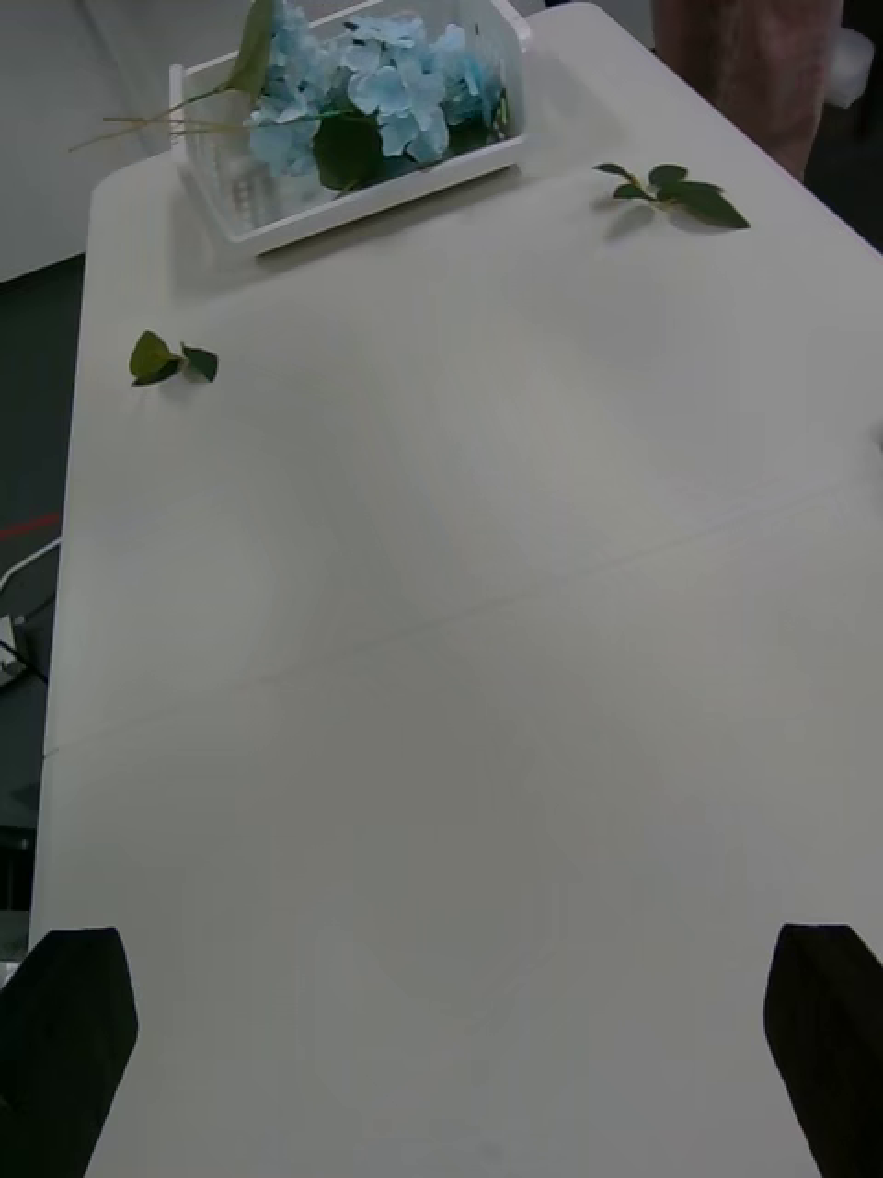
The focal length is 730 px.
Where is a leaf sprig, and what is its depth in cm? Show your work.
Pixel: (151, 358)
Opposite edges: (131, 358), (217, 358)
Apparent span = 217 - 131 = 86 px
True span ≈ 8.0 cm
Distance = focal length · true span / apparent span = 730 · 8.0 / 86 = 67.9 cm
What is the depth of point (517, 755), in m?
0.429
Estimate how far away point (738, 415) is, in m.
0.529
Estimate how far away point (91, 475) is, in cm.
65.9
